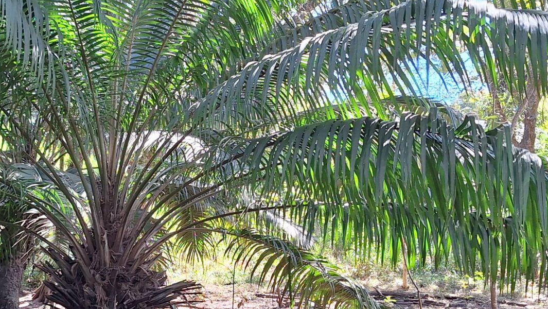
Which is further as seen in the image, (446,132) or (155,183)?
(155,183)

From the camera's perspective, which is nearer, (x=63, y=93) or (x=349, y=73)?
(x=349, y=73)

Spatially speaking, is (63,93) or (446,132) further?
(63,93)

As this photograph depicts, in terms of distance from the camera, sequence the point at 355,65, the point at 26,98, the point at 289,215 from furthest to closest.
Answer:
the point at 289,215
the point at 26,98
the point at 355,65

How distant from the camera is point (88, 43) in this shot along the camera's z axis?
17.1 ft

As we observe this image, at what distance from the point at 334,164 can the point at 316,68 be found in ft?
1.73

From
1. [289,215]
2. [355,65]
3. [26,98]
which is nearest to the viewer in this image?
[355,65]

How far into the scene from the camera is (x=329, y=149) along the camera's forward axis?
4.36 m

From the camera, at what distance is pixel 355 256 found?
7.00m

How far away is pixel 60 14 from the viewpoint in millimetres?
5116

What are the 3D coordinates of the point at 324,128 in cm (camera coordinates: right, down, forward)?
(27, -14, 447)

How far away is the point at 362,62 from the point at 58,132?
7.03 feet

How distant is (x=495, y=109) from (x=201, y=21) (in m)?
5.00

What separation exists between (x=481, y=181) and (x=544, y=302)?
8293 millimetres

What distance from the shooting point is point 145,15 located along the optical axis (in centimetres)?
505

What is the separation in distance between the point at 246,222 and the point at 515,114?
3.58m

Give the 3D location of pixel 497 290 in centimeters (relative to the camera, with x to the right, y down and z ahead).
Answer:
(269, 167, 1014)

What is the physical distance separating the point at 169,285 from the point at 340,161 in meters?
2.09

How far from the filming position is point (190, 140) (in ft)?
19.8

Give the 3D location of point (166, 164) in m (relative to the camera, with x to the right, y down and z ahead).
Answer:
(-0.79, 0.07, 5.79)

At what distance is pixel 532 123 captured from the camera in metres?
7.94

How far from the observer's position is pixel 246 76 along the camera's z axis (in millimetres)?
4391

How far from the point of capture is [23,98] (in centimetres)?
511
